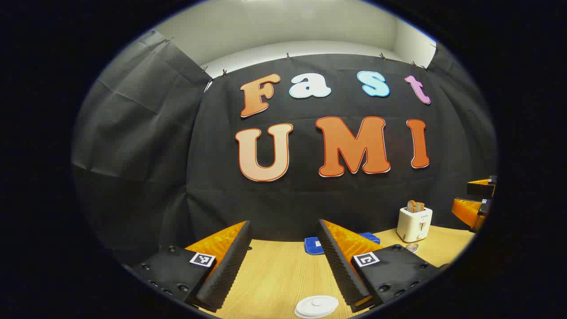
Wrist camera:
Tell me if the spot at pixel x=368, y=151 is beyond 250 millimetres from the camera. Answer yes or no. Yes.
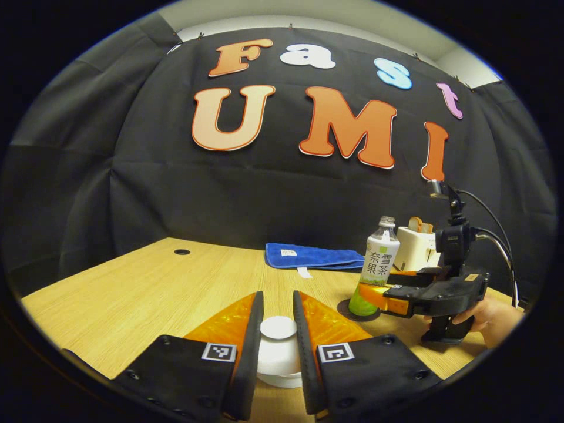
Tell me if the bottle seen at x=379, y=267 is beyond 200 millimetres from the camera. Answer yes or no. Yes.
